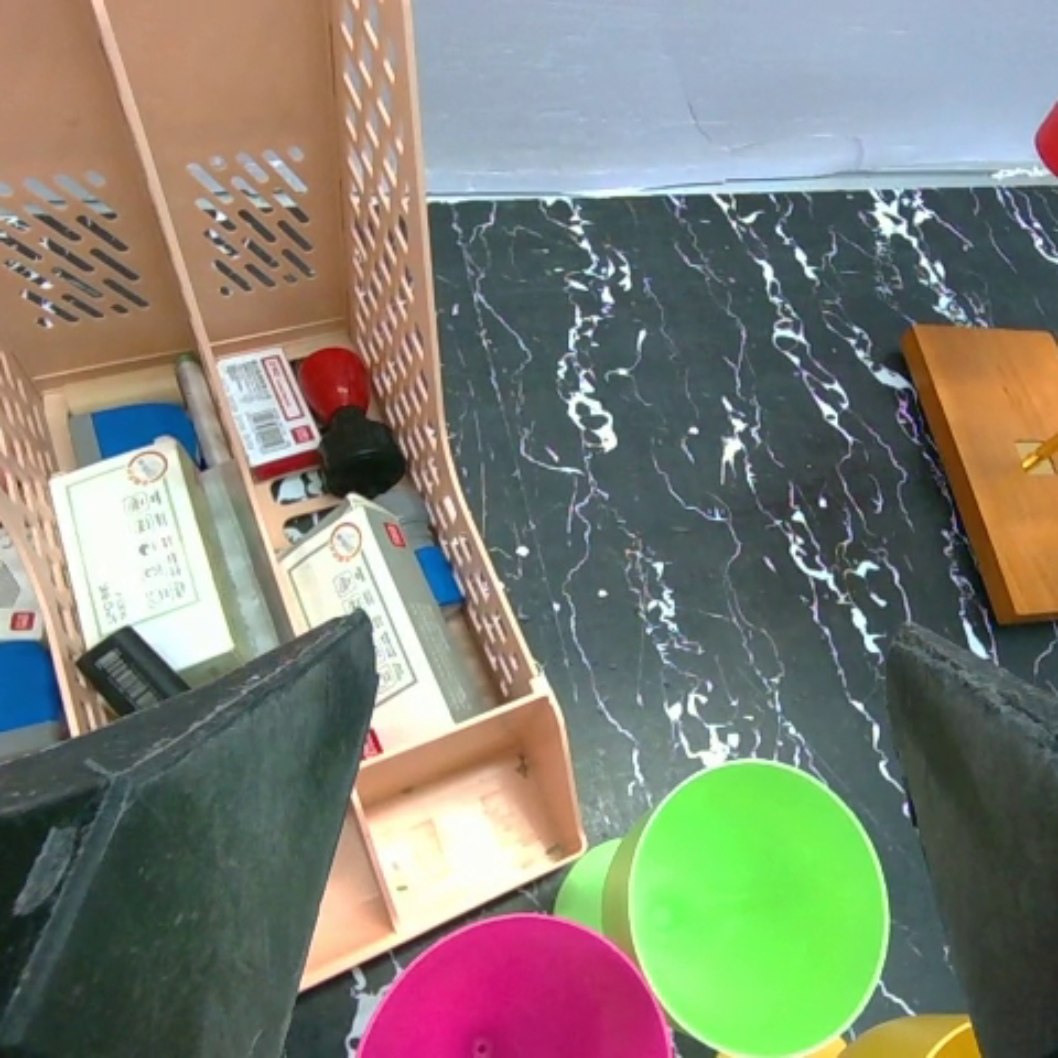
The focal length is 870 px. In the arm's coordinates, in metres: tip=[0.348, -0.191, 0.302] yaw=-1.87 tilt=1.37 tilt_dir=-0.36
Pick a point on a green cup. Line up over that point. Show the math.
Green cup: pixel (743, 893)
Spot straight below the gripper: (471, 861)
Error right in the image ≈ 0.079 m
Error up in the image ≈ -0.024 m
Image right, in the arm's axes = (cos(yaw), sin(yaw)) = (cos(-1.87), sin(-1.87)) = (-0.295, -0.956)
Image up, in the arm's axes = (-sin(yaw), cos(yaw)) = (0.956, -0.295)
Move = error right · image right + error up · image up = 0.079 · (-0.295, -0.956) + (-0.024) · (0.956, -0.295) = (-0.046, -0.068) m
New position = tip + move = (0.348, -0.191) + (-0.046, -0.068) = (0.302, -0.259) m
Distance to move = √((-0.046)² + (-0.068)²) = 0.082 m
Lined up before the move (within 0.02 m)? 0.082 ≥ 0.02, so no
